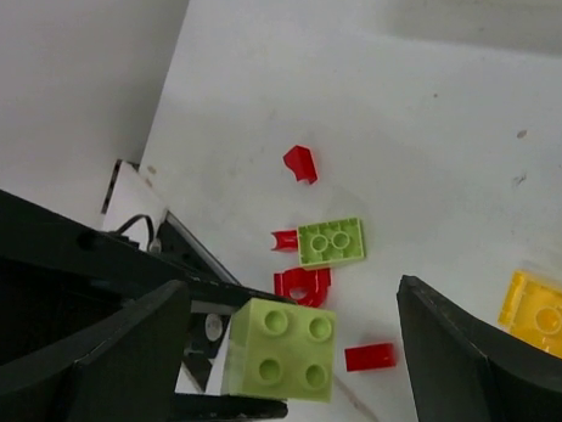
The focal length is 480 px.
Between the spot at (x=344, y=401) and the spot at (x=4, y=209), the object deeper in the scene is the spot at (x=344, y=401).
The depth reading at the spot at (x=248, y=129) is 495 mm.
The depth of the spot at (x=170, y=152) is 636 mm.
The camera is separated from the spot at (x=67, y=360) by 87 mm.
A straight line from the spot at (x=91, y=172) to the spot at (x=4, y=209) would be 630 mm long.
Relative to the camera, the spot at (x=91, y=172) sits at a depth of 758 mm.
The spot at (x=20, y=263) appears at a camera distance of 166 mm.
